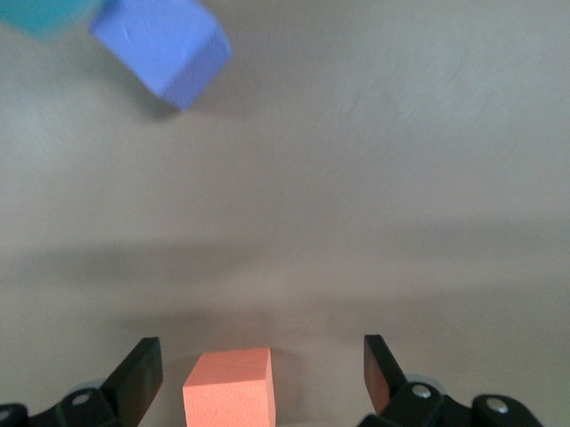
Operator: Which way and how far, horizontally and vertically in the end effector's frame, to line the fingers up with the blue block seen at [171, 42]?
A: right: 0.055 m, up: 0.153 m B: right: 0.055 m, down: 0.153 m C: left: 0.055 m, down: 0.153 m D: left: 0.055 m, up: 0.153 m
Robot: D: left: 0.055 m, up: 0.153 m
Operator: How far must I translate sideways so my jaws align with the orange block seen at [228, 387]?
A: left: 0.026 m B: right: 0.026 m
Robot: A: left: 0.026 m
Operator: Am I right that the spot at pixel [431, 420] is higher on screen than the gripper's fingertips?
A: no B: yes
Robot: A: no
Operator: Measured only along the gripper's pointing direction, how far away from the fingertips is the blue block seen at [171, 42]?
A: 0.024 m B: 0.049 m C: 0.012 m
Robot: B: 0.049 m
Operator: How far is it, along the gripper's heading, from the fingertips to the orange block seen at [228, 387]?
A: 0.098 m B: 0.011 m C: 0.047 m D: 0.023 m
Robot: C: 0.047 m
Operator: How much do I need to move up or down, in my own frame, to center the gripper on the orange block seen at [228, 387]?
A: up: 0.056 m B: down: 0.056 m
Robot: B: down: 0.056 m
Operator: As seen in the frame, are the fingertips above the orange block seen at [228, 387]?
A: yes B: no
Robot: A: yes
